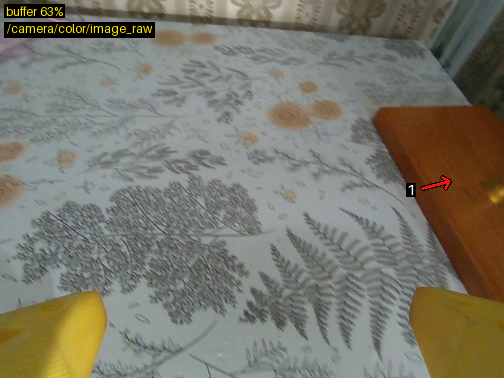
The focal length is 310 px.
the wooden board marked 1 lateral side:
right
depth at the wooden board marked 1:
24cm
